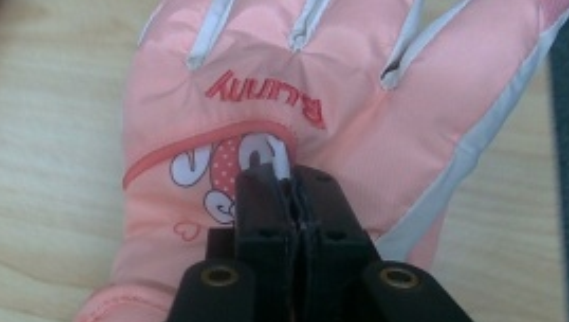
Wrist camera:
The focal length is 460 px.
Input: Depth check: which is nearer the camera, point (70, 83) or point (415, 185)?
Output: point (415, 185)
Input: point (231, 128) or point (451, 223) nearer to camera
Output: point (231, 128)
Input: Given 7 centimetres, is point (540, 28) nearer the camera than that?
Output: no
